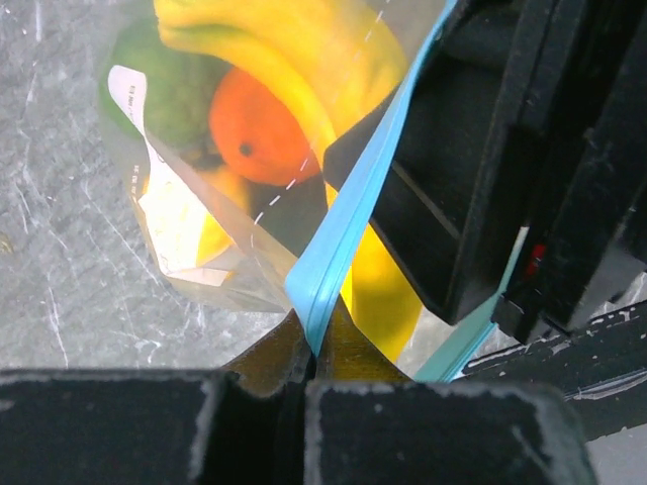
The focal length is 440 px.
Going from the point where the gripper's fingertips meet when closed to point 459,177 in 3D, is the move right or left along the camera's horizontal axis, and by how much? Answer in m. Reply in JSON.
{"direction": "right", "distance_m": 0.033}

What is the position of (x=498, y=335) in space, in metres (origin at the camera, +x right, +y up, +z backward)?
(0.149, -0.079, -0.361)

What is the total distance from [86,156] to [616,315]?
0.44 m

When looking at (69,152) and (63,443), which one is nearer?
(63,443)

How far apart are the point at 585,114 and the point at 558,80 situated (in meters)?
0.02

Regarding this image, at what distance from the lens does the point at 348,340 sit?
9.6 cm

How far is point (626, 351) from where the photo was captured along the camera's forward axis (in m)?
0.35

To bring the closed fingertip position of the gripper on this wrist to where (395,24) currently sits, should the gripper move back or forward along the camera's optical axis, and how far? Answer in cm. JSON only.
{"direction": "forward", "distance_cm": 14.5}

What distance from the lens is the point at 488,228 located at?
92 millimetres

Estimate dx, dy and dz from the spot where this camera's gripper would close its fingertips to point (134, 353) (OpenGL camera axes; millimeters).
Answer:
(-169, -81, -246)

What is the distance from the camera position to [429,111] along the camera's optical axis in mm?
109

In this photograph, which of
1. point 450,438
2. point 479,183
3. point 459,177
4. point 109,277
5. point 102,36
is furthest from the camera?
point 109,277

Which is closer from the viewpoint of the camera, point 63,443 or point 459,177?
point 63,443

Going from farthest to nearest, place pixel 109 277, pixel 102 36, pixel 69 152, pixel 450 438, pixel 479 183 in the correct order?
pixel 109 277 > pixel 69 152 > pixel 102 36 > pixel 479 183 > pixel 450 438

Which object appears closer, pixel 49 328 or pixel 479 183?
pixel 479 183

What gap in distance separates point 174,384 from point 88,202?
0.37 m

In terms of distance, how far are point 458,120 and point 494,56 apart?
0.072 ft

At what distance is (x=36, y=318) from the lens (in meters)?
0.39

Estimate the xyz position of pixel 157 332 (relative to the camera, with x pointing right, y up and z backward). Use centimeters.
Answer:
(-14.5, -7.9, -38.6)

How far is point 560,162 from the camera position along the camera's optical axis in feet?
0.29

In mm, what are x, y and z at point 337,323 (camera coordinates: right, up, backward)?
(3, -20, -107)

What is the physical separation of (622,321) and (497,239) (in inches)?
13.01

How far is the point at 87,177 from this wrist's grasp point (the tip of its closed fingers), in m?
0.28

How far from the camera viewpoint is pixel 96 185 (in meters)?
0.35

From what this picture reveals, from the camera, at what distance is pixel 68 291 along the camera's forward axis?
0.38 m

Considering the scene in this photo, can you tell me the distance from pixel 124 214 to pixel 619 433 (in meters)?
0.47

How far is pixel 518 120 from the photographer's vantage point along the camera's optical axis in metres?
0.07
